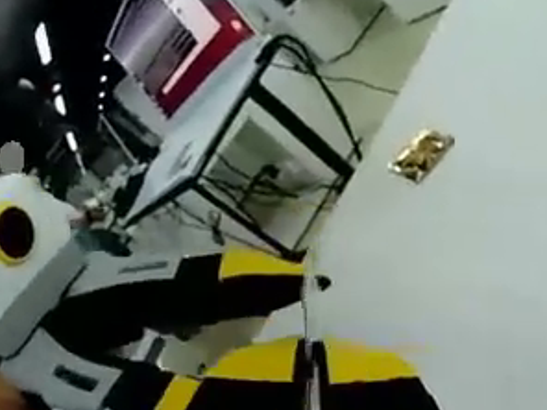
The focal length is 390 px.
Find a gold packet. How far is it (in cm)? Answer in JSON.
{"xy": [422, 154], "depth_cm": 41.5}
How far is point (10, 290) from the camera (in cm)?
12.5
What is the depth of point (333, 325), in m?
0.34
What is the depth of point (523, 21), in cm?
42.1
